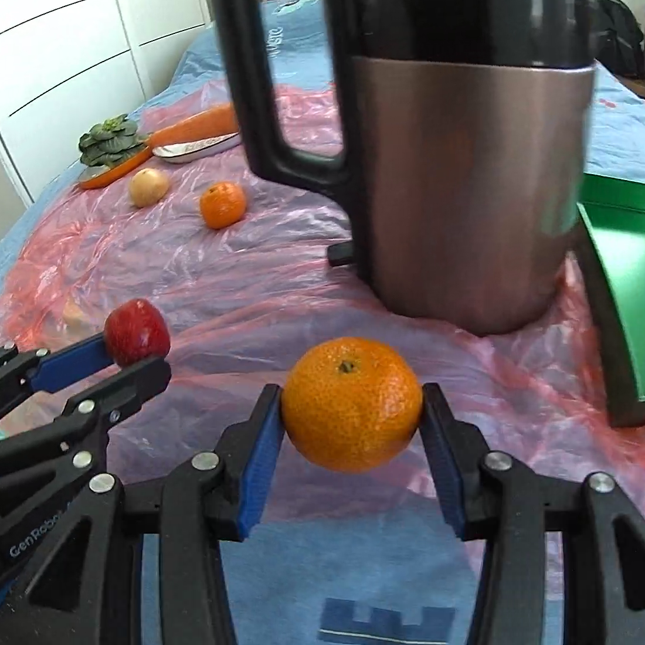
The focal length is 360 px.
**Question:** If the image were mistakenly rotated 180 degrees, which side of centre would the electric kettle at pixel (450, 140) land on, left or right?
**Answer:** Left.

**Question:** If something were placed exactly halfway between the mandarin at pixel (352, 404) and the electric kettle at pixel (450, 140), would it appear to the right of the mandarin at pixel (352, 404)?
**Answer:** Yes.

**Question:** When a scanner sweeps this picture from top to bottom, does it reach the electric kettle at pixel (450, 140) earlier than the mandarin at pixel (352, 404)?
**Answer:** Yes.

